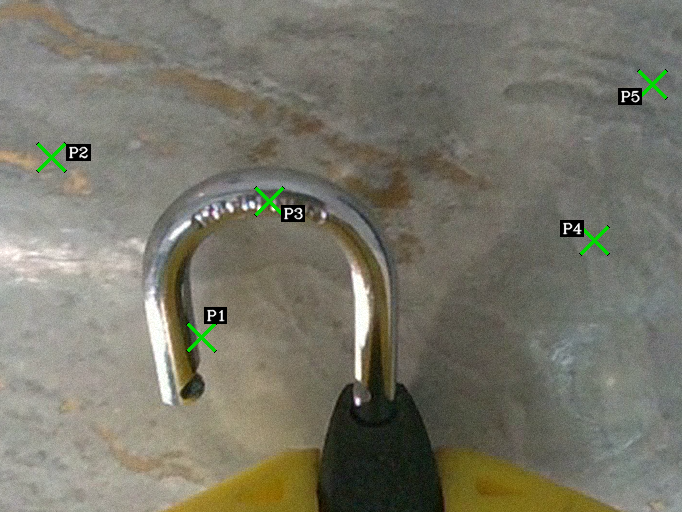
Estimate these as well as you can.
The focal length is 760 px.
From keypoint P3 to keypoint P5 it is 1.7 inches.
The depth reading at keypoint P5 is 3.2 inches.
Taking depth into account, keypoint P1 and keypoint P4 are 1.9 inches apart.
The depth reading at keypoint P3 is 3.1 inches.
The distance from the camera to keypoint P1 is 3.7 inches.
